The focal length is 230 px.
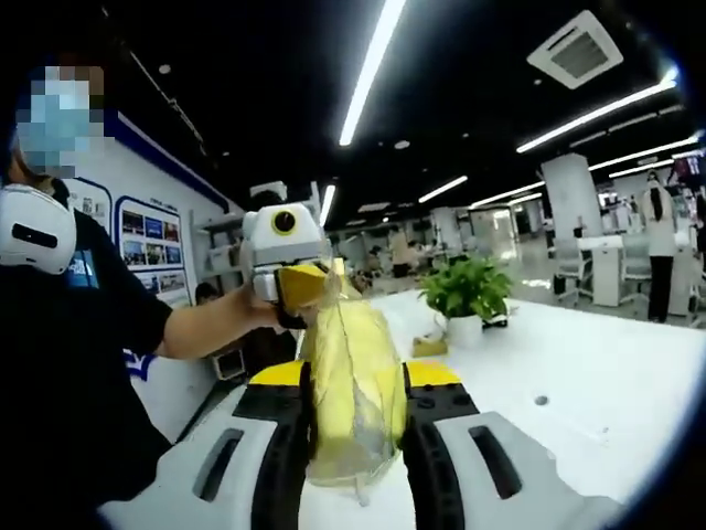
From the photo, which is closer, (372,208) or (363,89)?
(363,89)

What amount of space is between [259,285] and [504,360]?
2.430ft

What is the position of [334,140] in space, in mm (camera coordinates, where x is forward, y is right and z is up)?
(2932, -283, 1675)

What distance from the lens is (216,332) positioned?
28.7 cm

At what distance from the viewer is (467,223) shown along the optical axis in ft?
16.813

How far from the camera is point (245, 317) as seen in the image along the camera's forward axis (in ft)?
0.892

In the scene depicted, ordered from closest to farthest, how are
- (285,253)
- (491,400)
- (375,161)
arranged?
1. (285,253)
2. (491,400)
3. (375,161)

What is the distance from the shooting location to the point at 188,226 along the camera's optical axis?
2.055m

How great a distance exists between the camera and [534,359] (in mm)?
511

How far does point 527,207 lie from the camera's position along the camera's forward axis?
171.17 inches

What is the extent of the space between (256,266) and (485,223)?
5.773 m

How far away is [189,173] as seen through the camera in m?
2.106

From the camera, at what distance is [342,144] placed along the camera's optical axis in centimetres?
274.5

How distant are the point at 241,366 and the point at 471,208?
18.233 ft

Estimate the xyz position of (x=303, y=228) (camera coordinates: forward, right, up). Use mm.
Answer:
(235, -53, 34)

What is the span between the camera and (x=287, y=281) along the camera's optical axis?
14.2 centimetres

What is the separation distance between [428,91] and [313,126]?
145.8cm

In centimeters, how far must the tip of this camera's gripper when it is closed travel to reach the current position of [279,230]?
15.6

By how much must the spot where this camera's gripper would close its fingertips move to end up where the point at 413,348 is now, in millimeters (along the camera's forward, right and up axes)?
(739, 220, -291)

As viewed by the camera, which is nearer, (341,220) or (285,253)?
(285,253)

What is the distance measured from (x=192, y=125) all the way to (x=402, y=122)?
260.9 cm

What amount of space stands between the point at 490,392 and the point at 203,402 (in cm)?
232.5

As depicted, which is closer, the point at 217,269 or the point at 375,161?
the point at 217,269

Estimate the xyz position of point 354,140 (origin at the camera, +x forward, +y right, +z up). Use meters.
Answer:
(3.062, -0.007, 1.744)

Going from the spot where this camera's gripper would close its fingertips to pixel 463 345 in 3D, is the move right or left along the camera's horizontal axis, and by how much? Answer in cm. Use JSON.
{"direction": "right", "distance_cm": 37.8}

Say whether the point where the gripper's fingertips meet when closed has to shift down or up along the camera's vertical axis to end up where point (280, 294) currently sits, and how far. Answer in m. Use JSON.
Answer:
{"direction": "up", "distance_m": 0.032}

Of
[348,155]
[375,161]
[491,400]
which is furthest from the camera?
[375,161]
